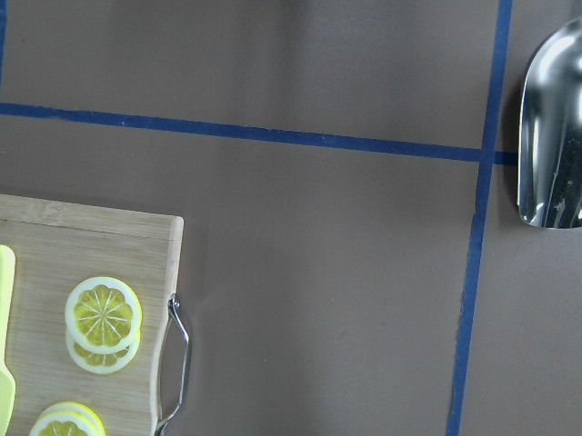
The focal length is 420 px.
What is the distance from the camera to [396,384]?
13.08 inches

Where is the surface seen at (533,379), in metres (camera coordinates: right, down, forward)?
(0.187, 0.127, 0.326)

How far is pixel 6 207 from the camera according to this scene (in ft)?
1.089

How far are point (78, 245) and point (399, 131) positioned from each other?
0.266 meters

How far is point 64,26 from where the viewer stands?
0.343 metres

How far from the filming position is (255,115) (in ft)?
1.100

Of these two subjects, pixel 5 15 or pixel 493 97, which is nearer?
pixel 493 97

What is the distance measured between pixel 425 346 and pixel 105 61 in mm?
344

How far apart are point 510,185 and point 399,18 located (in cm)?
15.6

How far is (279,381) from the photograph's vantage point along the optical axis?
33.8cm

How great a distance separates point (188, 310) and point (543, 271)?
280mm

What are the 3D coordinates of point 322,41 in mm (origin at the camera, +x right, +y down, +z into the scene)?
(24, -138, 331)

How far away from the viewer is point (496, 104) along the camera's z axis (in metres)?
0.324

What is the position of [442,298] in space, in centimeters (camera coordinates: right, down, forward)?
(11.7, 6.4, 32.9)

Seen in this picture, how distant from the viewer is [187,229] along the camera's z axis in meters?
0.340

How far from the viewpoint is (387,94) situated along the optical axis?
32.8cm

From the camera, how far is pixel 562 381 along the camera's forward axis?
1.064 ft

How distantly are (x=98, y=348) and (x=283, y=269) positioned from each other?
6.02 inches

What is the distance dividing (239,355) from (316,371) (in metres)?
0.063
